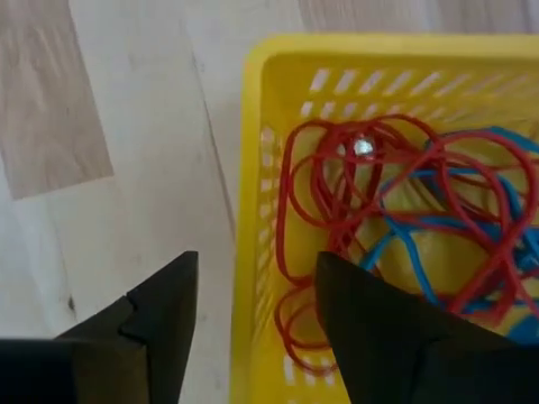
Distance the end effector must still advance to draw level with the yellow bin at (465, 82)? Answer in mm.
7 mm
How do I reposition the tool tip sideways and up or down so it's aimed at the yellow bin?
A: left 54 mm / down 52 mm B: left 54 mm / up 52 mm C: right 54 mm / up 52 mm D: right 54 mm / down 52 mm
C: right 54 mm / up 52 mm
